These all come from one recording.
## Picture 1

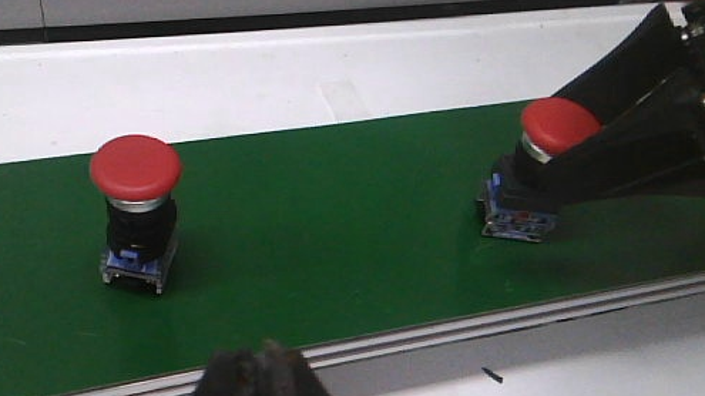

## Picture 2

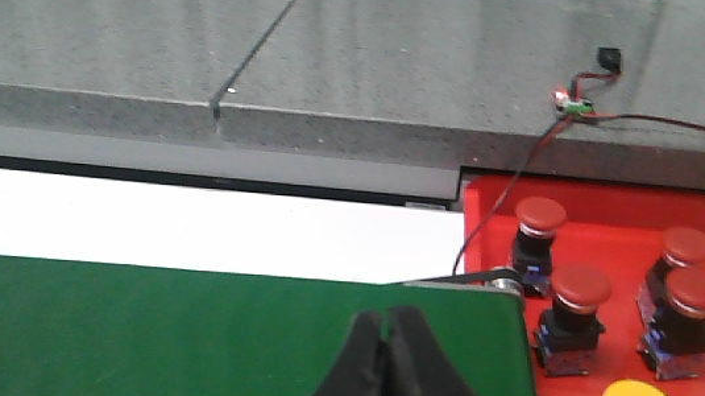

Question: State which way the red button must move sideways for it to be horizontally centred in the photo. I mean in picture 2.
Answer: Left

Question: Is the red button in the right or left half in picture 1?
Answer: Left

